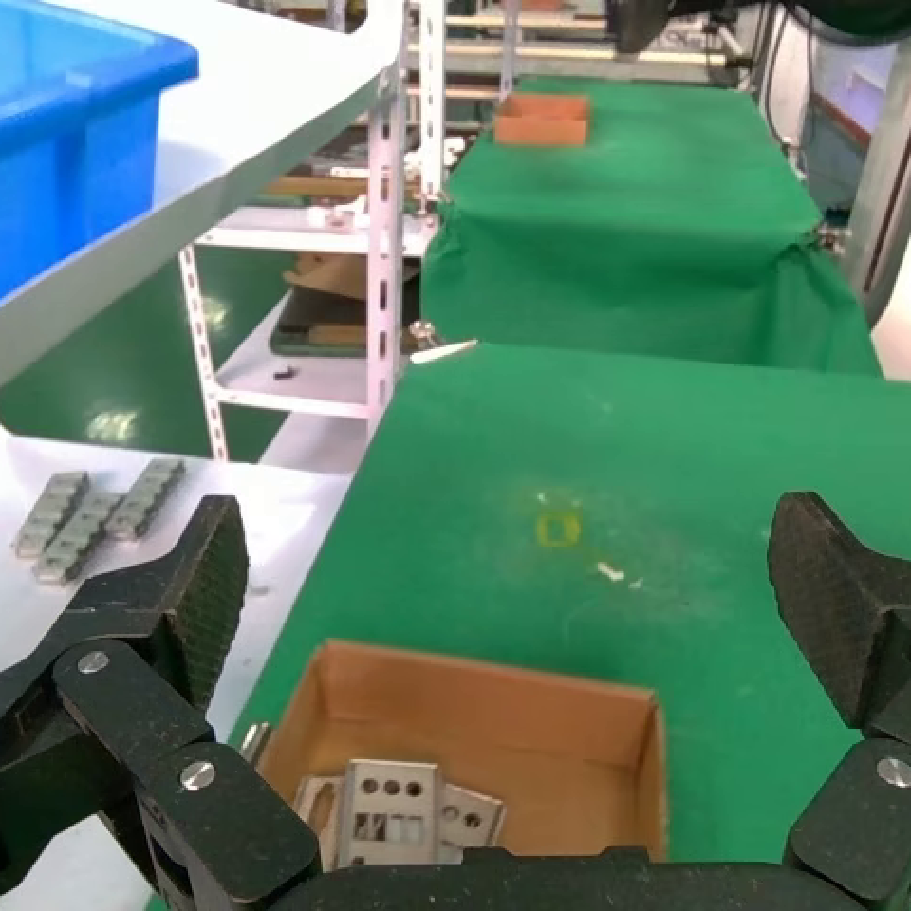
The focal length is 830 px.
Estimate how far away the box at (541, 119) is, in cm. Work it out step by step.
True span: about 17.8 cm
Opposite edges: (496, 119), (589, 119)
Span in the image = 589 - 496 = 93 px
Depth = focal length * true span / span in the image = 830 * 17.8 / 93 = 158.9 cm
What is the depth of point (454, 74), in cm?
248.8
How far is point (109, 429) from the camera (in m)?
2.160
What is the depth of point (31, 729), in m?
0.103
